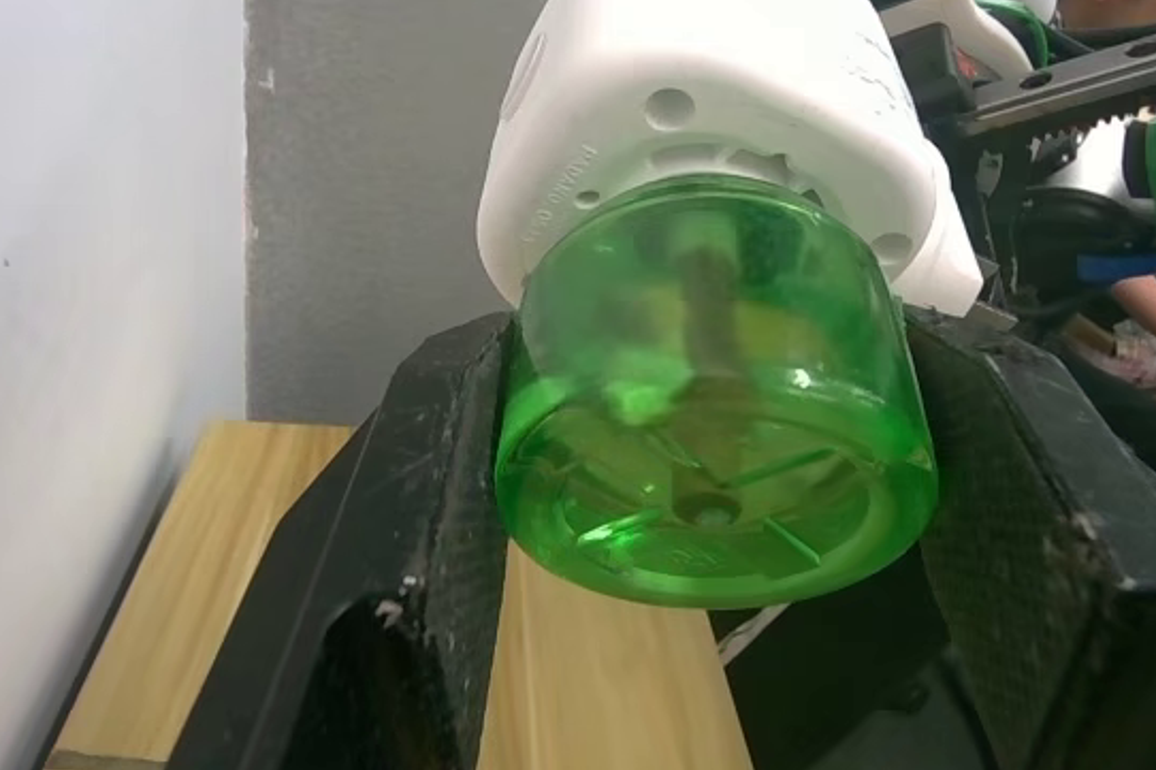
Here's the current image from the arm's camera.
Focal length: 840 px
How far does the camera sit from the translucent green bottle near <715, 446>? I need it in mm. 78 mm
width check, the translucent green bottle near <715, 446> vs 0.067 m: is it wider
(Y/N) N
